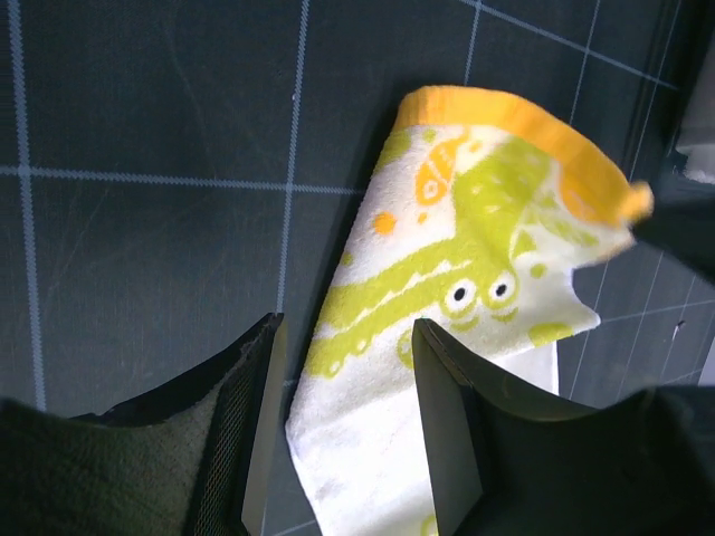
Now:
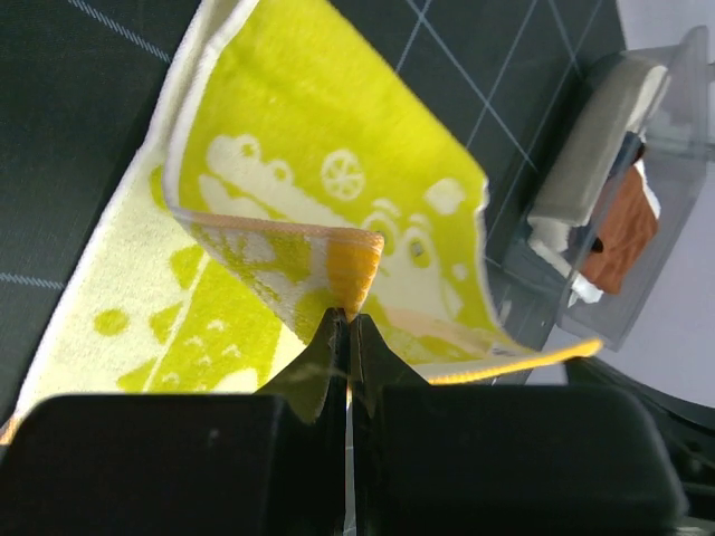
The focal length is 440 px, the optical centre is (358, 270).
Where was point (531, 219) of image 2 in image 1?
[681, 148]
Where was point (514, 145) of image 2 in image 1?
[637, 75]
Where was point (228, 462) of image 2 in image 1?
on the gripper
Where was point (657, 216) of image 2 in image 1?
out of view
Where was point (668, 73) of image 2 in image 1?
out of view
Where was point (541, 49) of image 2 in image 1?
out of view
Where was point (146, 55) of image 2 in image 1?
[222, 189]
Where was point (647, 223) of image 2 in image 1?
out of view
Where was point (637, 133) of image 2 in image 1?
out of view
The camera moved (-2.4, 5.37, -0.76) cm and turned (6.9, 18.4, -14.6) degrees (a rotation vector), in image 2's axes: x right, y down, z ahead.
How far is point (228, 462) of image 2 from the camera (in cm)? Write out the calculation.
Match in image 1: it moves with the camera, so can't triangulate
Estimated depth ≈ 3.1 cm
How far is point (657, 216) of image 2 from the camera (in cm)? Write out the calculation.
Match in image 1: out of view, so can't triangulate
Estimated depth ≈ 66.9 cm
